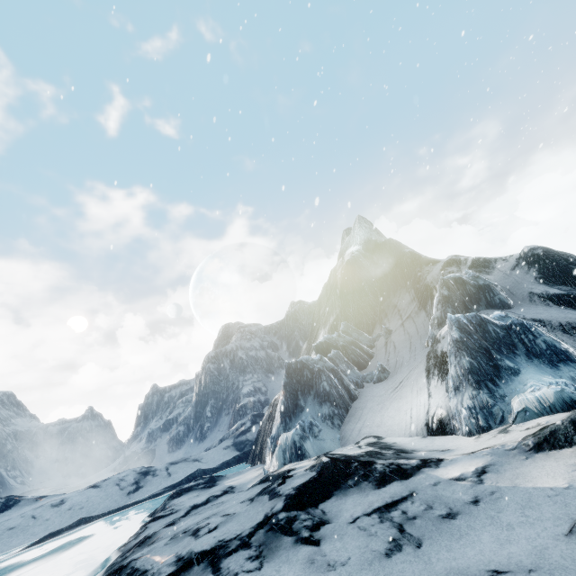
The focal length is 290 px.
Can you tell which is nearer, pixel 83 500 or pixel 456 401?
pixel 456 401

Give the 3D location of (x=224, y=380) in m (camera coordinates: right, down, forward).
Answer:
(-14.69, 21.36, 66.69)

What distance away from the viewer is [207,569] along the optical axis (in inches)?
295

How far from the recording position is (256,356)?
71062 millimetres

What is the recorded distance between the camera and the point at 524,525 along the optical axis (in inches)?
226

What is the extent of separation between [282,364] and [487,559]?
215 ft

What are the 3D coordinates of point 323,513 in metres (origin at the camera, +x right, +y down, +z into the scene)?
(1.03, 6.55, 8.37)

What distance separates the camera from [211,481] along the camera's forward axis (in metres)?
22.1

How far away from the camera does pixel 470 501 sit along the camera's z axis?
7070 millimetres

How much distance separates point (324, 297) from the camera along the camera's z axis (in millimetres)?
49844

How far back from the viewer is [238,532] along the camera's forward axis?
28.1ft

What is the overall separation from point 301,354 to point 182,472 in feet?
74.4

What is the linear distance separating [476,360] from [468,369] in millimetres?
830

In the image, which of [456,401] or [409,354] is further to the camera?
[409,354]

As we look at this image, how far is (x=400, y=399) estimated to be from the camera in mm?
19734

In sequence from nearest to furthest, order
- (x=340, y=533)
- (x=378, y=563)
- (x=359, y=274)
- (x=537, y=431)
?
(x=378, y=563), (x=340, y=533), (x=537, y=431), (x=359, y=274)

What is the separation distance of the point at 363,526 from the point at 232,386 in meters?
61.4

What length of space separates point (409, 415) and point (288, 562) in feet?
42.6

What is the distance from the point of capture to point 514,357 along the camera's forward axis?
1526 centimetres

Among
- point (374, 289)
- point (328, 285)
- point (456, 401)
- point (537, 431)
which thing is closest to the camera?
point (537, 431)

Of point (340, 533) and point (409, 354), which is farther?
point (409, 354)

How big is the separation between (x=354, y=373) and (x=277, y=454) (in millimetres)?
11257

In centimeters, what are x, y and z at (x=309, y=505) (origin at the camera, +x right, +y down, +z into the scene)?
(65, 670, 888)
